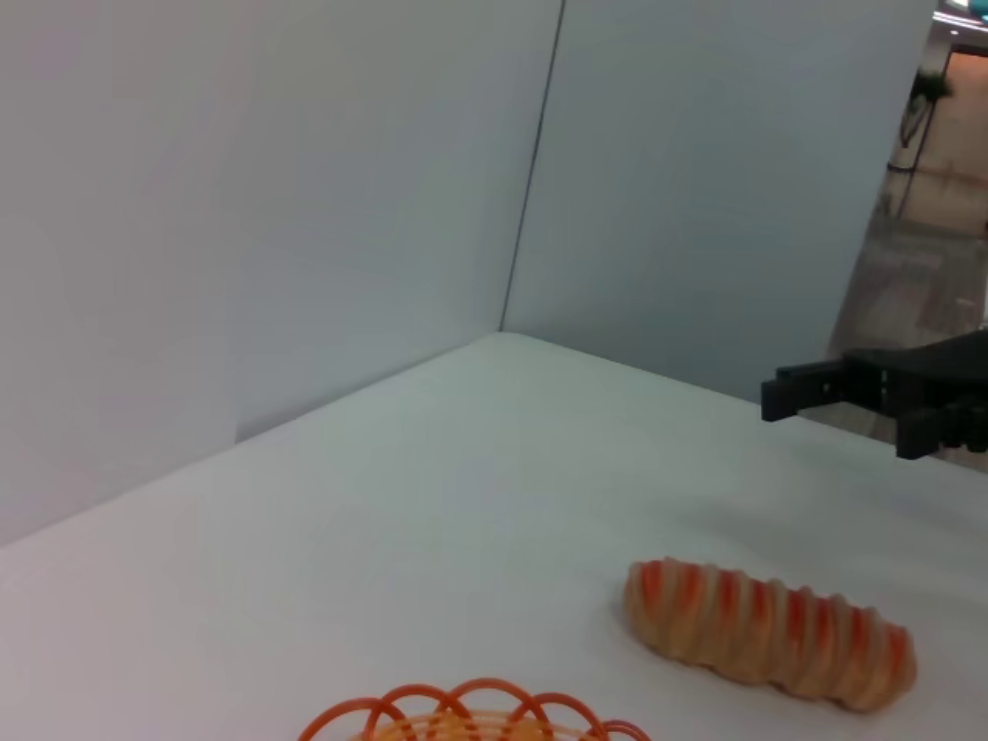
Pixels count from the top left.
width of the bread at (768,630) in scene: 5.1 cm
the bread at (768,630) depth estimate: 43.7 cm
